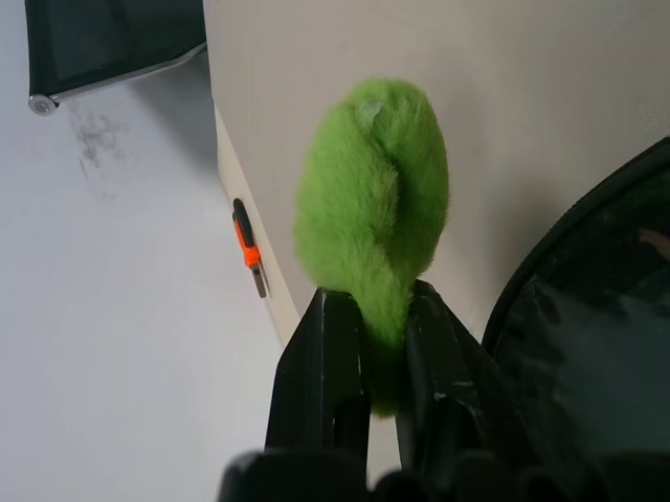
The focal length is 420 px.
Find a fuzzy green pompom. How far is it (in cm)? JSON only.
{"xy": [373, 192], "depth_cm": 7.7}
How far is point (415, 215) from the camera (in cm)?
8.4
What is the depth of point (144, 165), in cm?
81.5
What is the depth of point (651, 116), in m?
0.096
